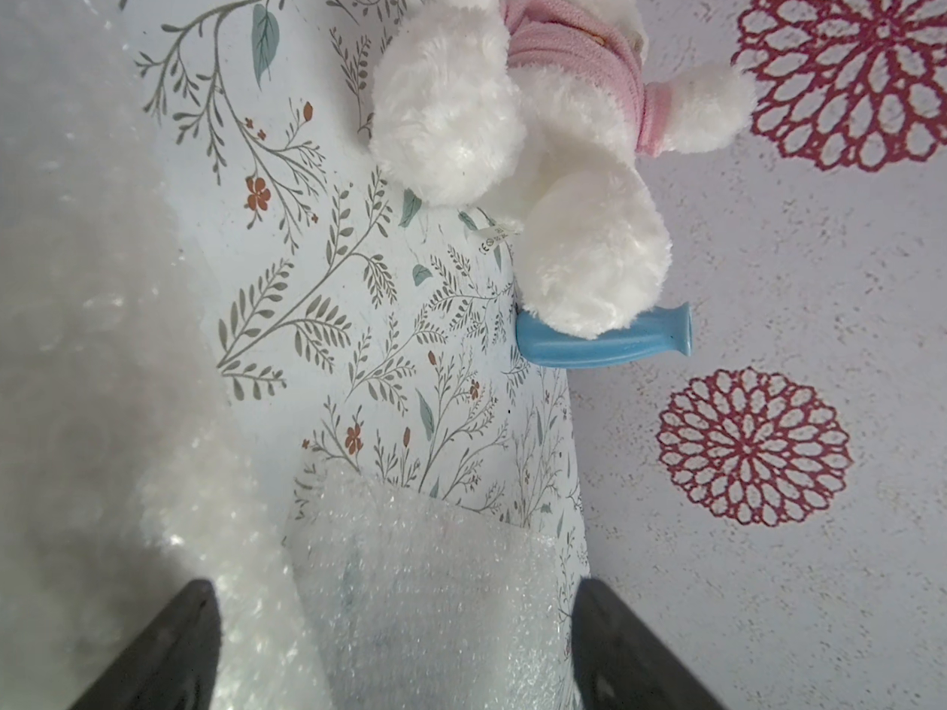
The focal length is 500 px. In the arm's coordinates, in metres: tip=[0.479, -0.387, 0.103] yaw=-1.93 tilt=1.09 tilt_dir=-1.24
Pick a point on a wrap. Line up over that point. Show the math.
Wrap: at (417, 614)
Going straight down, the gripper lands at: (141, 532)
Offset right in the picture ~ 0.151 m
Offset up in the picture ~ -0.070 m
Picture right, in the arm's axes = (cos(yaw), sin(yaw)) = (cos(-1.93), sin(-1.93)) = (-0.352, -0.936)
Picture up, in the arm's axes = (-sin(yaw), cos(yaw)) = (0.936, -0.352)
Move = offset right * picture right + offset up * picture up = 0.151 * (-0.352, -0.936) + (-0.070) * (0.936, -0.352) = (-0.119, -0.117) m
Goal = tip + move = (0.479, -0.387) + (-0.119, -0.117) = (0.360, -0.504) m
Distance to move = sqrt((-0.119)**2 + (-0.117)**2) = 0.167 m
Lined up to begin with (within 0.02 m)? 0.167 >= 0.02, so no
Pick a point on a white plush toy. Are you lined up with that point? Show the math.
White plush toy: at (512, 106)
Going straight down, the gripper lands at: (141, 532)
Offset right in the picture ~ 0.123 m
Offset up in the picture ~ 0.157 m
Picture right, in the arm's axes = (cos(yaw), sin(yaw)) = (cos(-1.93), sin(-1.93)) = (-0.352, -0.936)
Picture up, in the arm's axes = (-sin(yaw), cos(yaw)) = (0.936, -0.352)
Move = offset right * picture right + offset up * picture up = 0.123 * (-0.352, -0.936) + 0.157 * (0.936, -0.352) = (0.104, -0.170) m
Goal = tip + move = (0.479, -0.387) + (0.104, -0.170) = (0.583, -0.557) m
Distance to move = sqrt(0.104**2 + (-0.170)**2) = 0.199 m
Lined up (within 0.02 m)? 0.199 >= 0.02, so no
